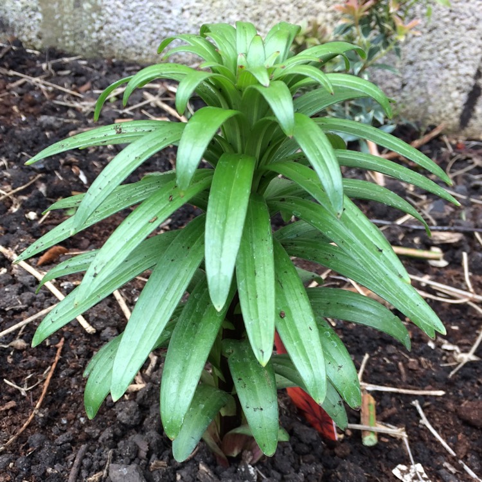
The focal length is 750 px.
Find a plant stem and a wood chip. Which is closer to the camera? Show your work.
Plant stem: at (225, 369), depth ≈ 38.2 cm
Wood chip: at (52, 255), depth ≈ 50.5 cm
Comparison: 38.2 < 50.5
Answer: plant stem
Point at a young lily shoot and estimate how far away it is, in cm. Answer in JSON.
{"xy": [241, 240], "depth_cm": 31.7}
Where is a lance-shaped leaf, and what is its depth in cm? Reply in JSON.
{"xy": [158, 303], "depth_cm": 32.0}
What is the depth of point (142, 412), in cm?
43.0
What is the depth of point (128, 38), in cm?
70.8
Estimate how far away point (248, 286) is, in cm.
31.1
